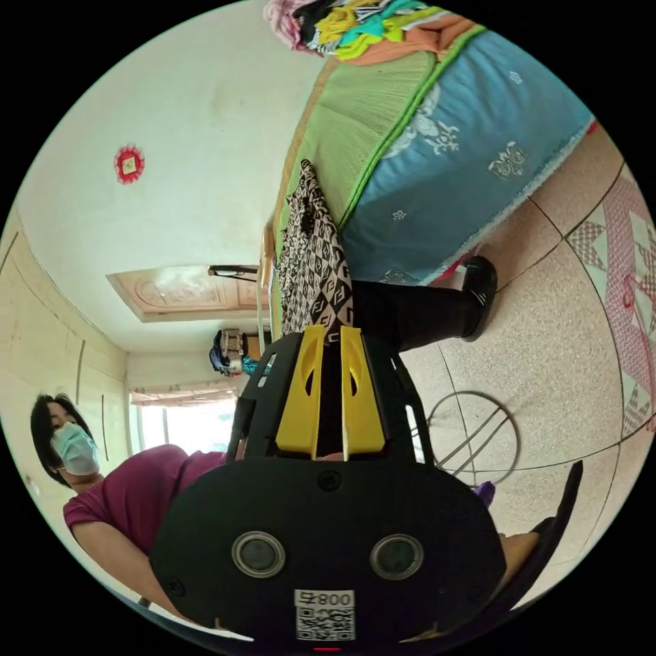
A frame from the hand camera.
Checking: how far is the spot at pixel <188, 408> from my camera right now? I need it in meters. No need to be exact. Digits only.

3.19

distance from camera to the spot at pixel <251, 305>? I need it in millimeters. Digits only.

2855

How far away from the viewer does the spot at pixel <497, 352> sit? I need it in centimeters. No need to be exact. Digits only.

61

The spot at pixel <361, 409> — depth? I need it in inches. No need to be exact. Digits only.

3

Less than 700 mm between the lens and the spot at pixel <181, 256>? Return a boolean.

false

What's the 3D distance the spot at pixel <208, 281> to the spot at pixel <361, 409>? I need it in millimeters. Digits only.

2666

